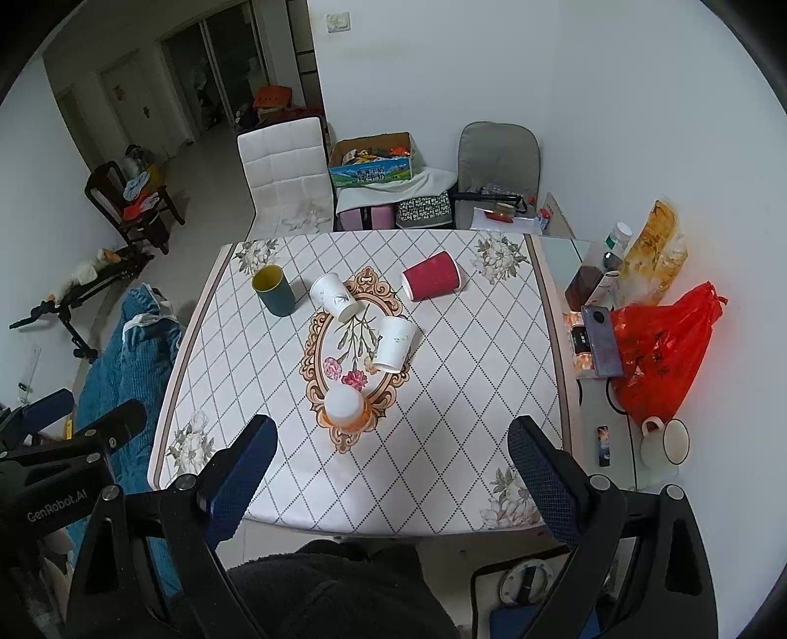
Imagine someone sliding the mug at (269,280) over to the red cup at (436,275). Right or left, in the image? right
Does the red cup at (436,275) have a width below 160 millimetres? yes
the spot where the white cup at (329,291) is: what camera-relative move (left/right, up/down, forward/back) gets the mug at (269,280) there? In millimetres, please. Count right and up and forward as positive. [148, -31, -9]
